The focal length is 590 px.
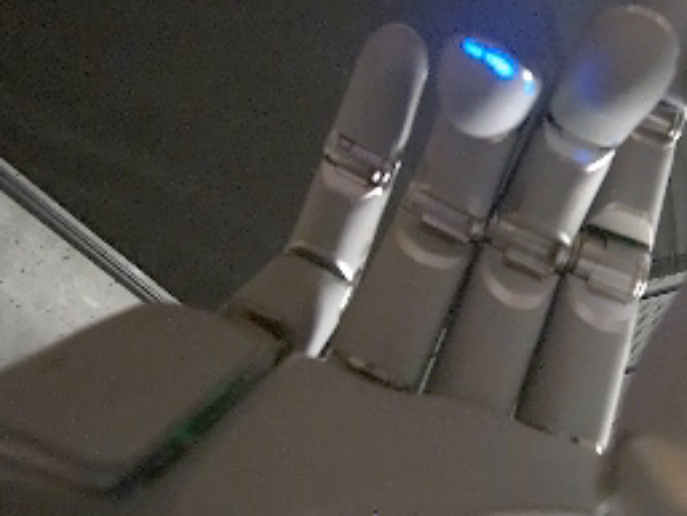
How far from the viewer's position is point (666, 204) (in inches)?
24.80

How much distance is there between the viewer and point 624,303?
0.344 feet

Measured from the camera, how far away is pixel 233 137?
2.150ft

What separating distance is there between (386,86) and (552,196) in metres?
0.042

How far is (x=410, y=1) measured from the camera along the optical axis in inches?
20.52

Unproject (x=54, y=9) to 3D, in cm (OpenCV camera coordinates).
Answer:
(-22.7, -19.3, 59.1)

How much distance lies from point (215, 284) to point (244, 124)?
0.245 m

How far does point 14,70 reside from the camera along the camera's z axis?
64.3 centimetres

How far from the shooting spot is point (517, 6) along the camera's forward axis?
0.504 meters

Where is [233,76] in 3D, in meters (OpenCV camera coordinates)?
(-0.092, -0.157, 0.606)

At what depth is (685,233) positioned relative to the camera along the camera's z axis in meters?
0.653

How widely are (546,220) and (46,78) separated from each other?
631mm

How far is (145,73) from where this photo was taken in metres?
0.621

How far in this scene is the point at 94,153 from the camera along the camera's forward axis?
69.8 centimetres

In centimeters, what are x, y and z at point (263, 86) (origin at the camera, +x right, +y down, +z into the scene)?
(-6.7, -15.0, 60.9)
